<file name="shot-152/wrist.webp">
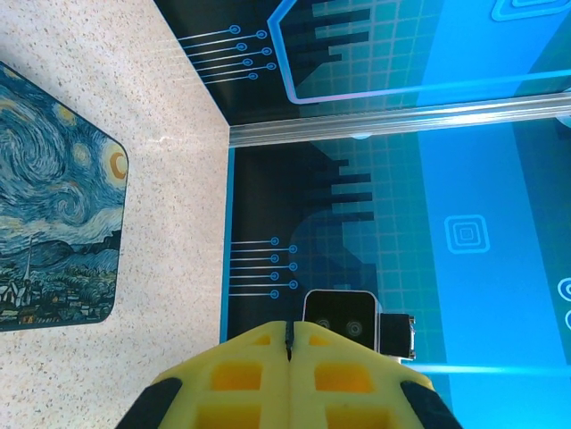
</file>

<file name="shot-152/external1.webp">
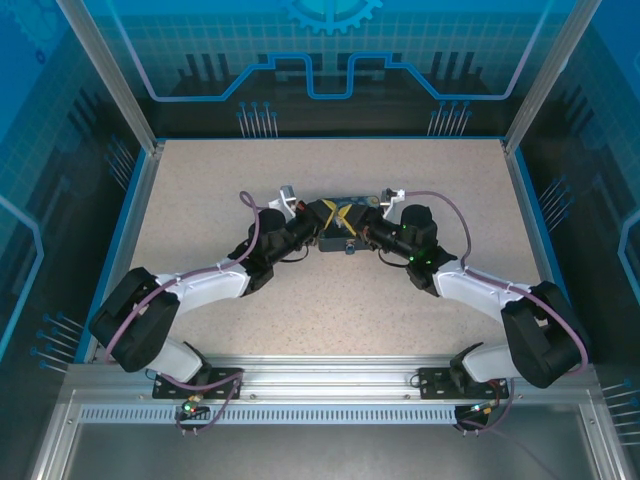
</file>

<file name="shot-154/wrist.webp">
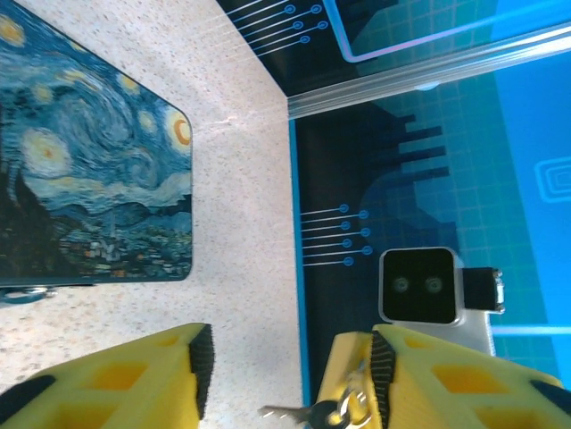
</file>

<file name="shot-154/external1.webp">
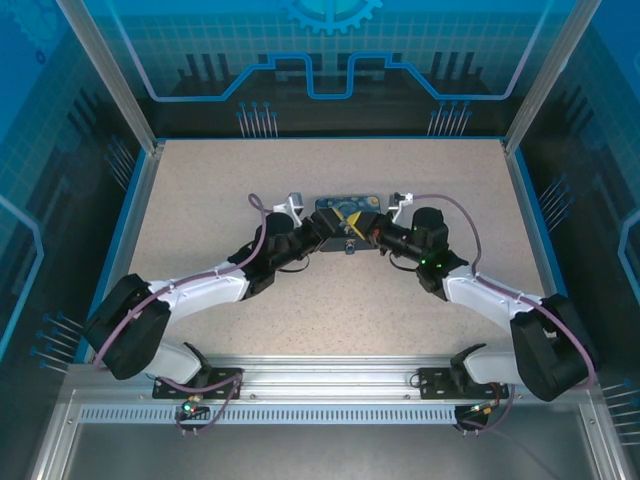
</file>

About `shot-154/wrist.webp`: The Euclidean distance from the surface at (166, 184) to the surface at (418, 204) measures 55.3 centimetres.
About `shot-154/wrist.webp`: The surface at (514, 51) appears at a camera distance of 64.5 centimetres.
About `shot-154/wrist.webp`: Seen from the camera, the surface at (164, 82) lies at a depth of 37.3 centimetres.
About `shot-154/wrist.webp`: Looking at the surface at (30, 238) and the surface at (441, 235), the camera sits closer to the surface at (30, 238).
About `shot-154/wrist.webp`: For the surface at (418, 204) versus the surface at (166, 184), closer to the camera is the surface at (166, 184).
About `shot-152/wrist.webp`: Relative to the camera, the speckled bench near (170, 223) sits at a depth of 48.2 centimetres.
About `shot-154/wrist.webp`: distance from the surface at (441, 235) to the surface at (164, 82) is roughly 53.4 centimetres
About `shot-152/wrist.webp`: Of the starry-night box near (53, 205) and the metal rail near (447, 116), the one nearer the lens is the starry-night box.
